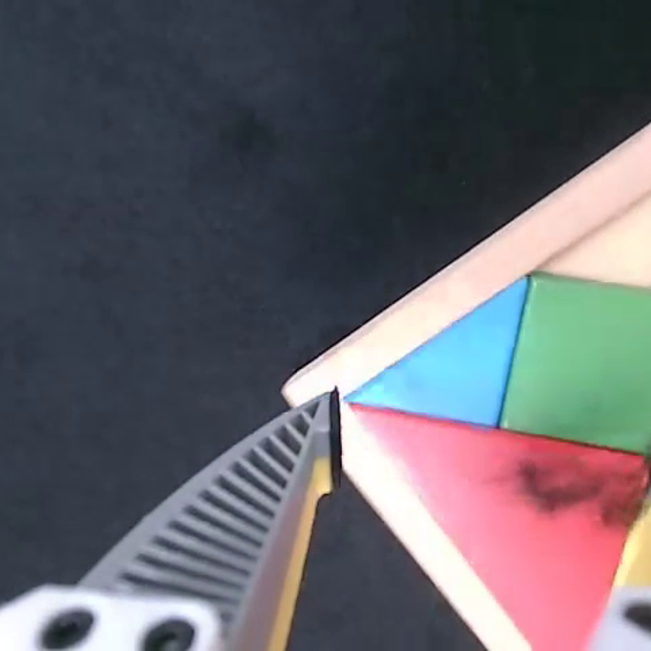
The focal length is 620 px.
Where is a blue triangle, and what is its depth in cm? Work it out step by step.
Pixel: (450, 375)
Edge pixels: (435, 336), (494, 424)
Apparent size = √((494 - 435)² + (424 - 336)²) = 106 px
Real size ≈ 2.4 cm
Distance = focal length · real size / apparent size = 620 · 2.4 / 106 = 14.0 cm
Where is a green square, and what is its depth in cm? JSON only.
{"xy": [600, 360], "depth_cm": 13.0}
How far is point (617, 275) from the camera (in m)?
0.127
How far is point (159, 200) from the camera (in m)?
0.135
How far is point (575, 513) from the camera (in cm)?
14.1
